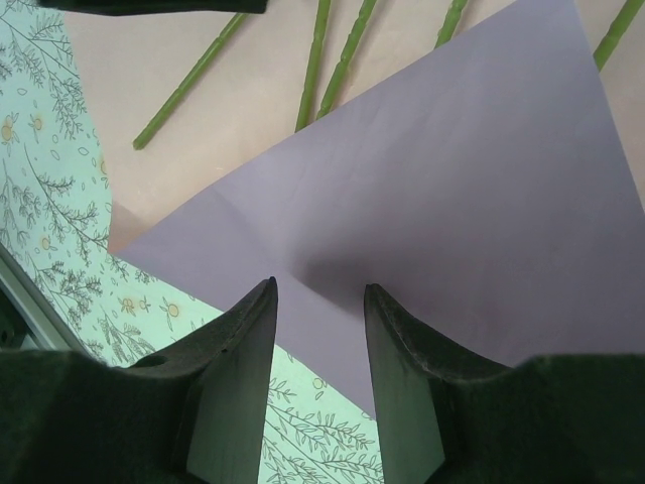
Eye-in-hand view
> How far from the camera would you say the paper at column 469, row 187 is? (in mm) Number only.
161
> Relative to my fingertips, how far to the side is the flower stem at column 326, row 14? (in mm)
right 2
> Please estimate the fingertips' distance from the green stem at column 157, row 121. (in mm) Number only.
156
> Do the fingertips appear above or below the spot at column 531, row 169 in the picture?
Below
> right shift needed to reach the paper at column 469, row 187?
Yes
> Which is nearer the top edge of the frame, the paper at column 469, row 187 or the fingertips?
The paper at column 469, row 187
